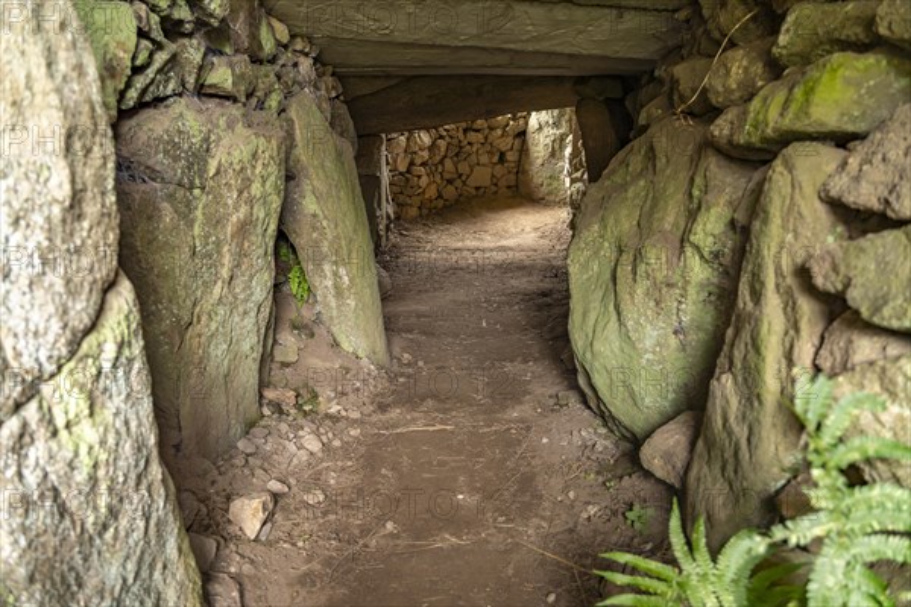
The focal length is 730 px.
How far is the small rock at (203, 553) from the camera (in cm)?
301.0
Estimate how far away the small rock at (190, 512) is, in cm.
323.4
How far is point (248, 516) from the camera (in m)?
3.34
